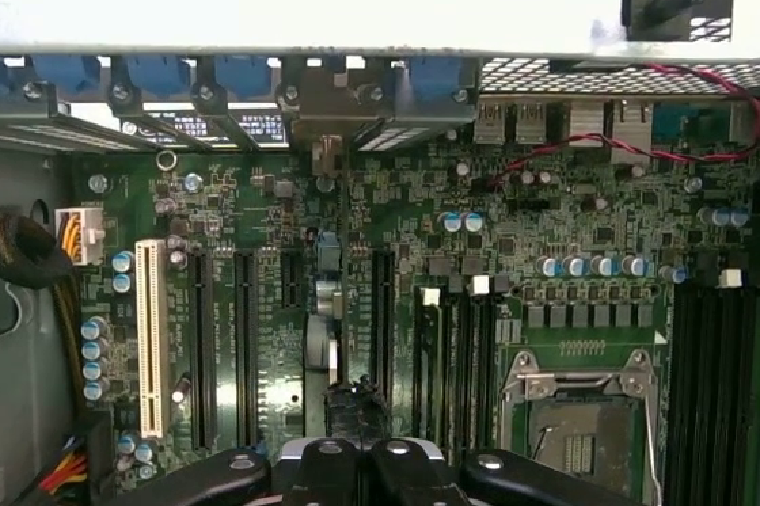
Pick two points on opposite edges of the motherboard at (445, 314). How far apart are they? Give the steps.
Real size ~ 29.5 cm
Endpoints: (82, 303), (718, 324)
Size in the image = sqrt((718 - 82)**2 + (324 - 303)**2) = 636 px
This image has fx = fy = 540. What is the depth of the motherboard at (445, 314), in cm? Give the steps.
Distance from the camera = focal length * real size / size in the image = 540 * 29.5 / 636 = 25.0 cm
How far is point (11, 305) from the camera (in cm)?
19.7
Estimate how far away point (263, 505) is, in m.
0.093
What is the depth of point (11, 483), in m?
0.195
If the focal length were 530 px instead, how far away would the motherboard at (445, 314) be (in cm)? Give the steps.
Distance from the camera = focal length * real size / size in the image = 530 * 29.5 / 636 = 24.6 cm
